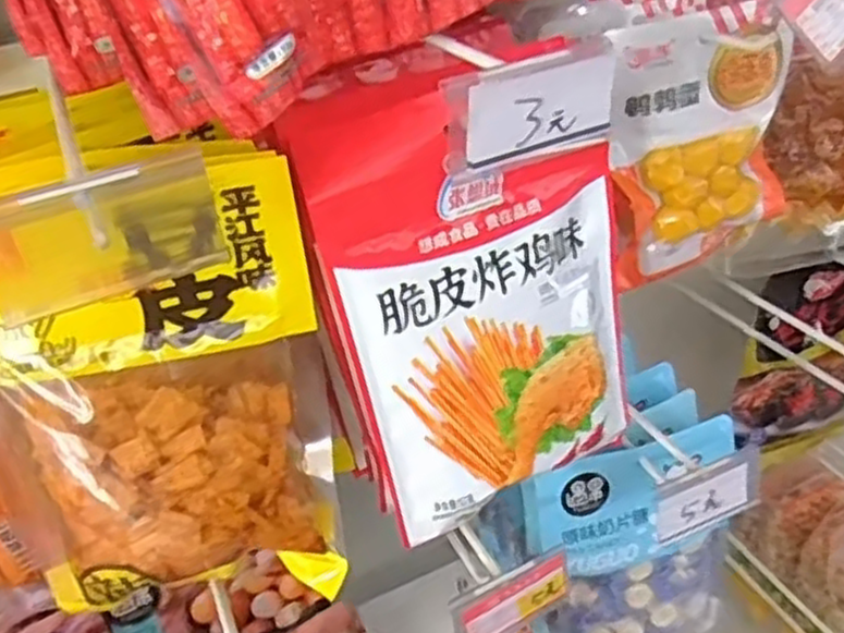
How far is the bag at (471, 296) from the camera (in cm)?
45.3
